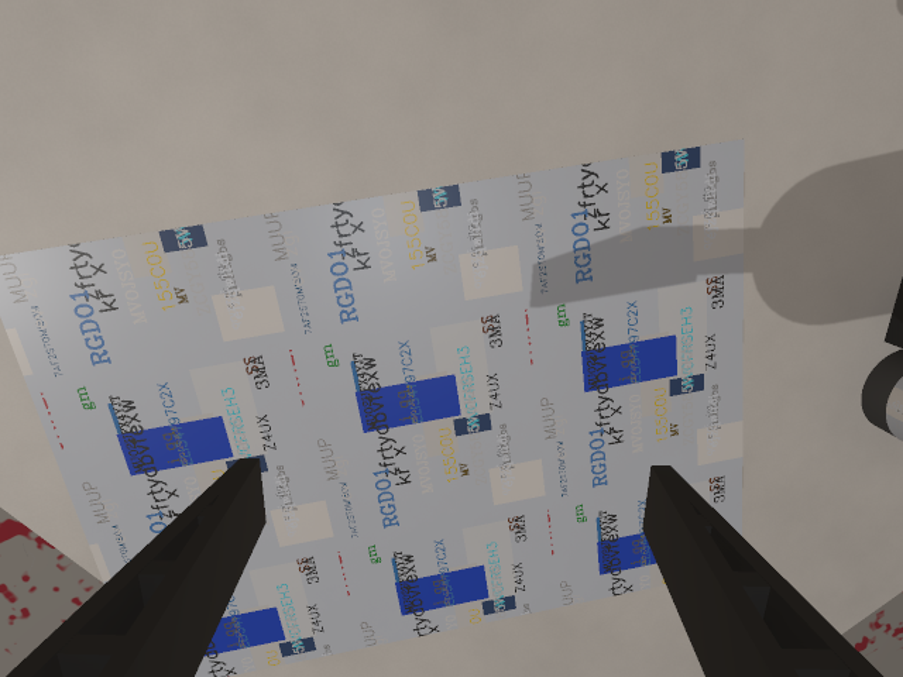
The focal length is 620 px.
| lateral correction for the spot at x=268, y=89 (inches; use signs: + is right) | -3 |
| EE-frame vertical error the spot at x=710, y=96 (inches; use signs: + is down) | -3 |
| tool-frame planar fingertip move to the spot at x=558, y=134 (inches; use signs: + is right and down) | (2, -3) |
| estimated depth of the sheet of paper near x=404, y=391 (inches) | 10 |
